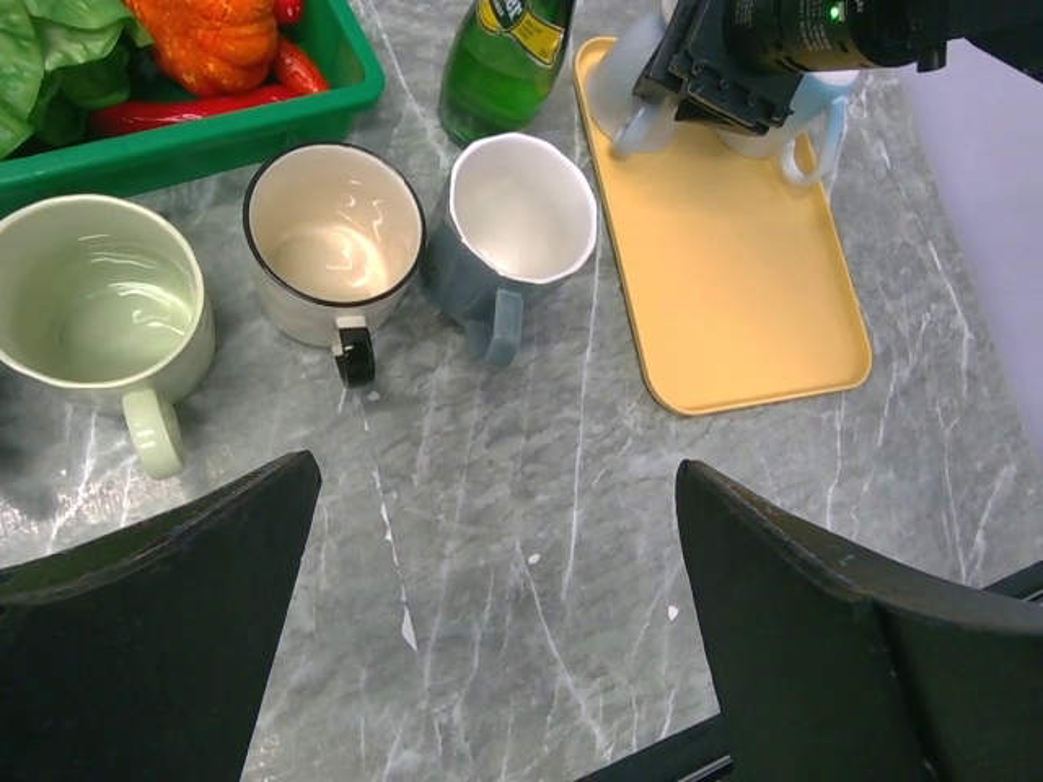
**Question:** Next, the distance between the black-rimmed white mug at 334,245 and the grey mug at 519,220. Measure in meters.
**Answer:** 0.120m

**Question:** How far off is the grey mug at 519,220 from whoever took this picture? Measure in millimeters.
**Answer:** 358mm

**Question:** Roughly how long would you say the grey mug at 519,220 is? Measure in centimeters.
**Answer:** 11.4cm

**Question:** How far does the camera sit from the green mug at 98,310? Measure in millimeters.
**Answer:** 346mm

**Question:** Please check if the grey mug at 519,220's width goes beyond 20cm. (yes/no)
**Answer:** No

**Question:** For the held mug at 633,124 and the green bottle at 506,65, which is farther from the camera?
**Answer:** The held mug

